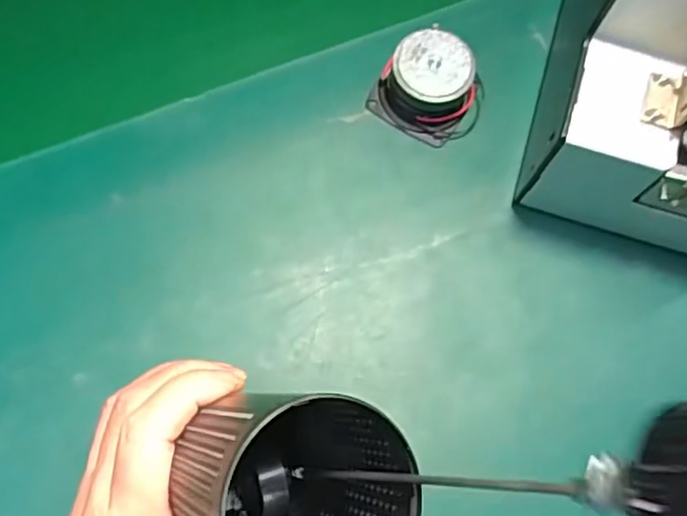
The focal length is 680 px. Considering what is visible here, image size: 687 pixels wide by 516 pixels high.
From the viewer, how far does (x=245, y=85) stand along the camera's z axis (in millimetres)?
392

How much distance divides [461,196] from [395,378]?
10.8 centimetres

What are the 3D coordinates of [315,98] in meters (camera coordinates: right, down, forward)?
(-0.016, -0.092, 0.392)

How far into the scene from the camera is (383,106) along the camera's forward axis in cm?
39.5

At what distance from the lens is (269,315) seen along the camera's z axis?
35.9 cm

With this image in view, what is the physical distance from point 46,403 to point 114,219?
9.9cm

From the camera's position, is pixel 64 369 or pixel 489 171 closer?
pixel 64 369

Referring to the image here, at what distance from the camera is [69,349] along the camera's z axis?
1.132 feet

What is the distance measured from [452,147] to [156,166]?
0.165 meters

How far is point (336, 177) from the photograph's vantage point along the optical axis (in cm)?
38.1

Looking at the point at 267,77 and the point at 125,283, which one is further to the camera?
the point at 267,77

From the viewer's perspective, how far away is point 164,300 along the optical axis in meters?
0.358

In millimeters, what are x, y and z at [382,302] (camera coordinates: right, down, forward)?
(20, 23, 360)

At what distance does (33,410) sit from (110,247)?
8.9 cm

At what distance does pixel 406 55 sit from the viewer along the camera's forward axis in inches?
14.58

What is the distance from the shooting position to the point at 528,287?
36.2 cm

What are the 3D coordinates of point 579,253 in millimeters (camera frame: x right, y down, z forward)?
(131, -3, 379)

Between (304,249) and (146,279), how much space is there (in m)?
0.084

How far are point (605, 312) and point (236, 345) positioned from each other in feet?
0.639

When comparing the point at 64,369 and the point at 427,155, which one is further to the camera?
the point at 427,155

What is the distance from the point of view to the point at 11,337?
34.3cm
